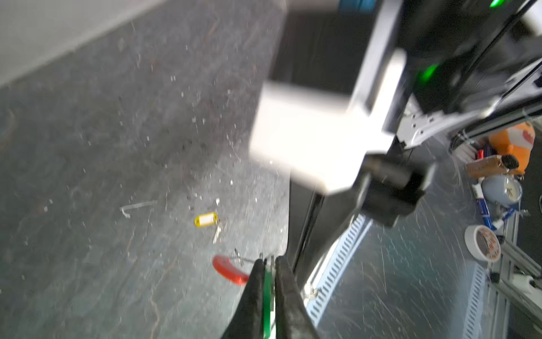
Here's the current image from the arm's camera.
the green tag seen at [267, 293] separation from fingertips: 1.8 centimetres
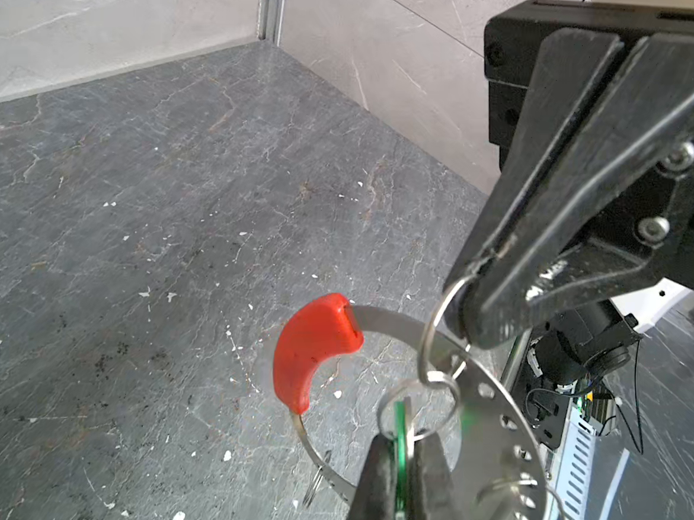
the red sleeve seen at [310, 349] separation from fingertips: 4.2 centimetres
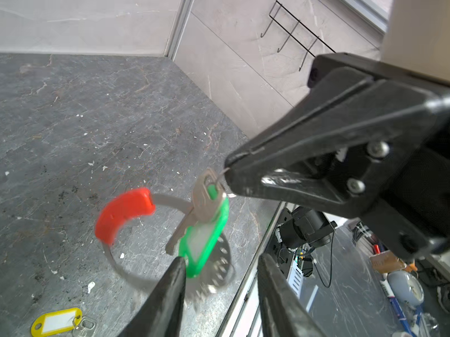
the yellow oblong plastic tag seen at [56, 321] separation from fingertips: 28.7 centimetres
